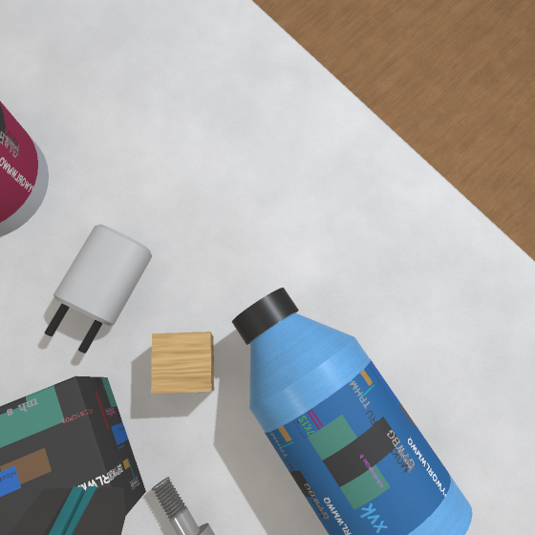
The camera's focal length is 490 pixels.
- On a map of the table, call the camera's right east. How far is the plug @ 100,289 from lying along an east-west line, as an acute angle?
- 64°
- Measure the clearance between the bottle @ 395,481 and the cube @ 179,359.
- 1.1 centimetres
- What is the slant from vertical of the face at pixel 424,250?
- 90°
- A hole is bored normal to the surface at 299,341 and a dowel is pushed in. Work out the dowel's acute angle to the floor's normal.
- 35°
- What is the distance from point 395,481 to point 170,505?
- 10.6 centimetres
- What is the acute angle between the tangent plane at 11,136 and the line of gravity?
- 0°
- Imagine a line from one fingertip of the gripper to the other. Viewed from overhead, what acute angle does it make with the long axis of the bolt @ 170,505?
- 57°
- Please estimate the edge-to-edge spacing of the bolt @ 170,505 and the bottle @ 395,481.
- 4.7 centimetres
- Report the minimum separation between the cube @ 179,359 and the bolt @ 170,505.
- 3.9 centimetres
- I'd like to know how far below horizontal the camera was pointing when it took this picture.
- 76°
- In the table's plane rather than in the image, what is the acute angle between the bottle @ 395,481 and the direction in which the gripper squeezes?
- 57°
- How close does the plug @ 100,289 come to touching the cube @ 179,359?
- 2.3 centimetres
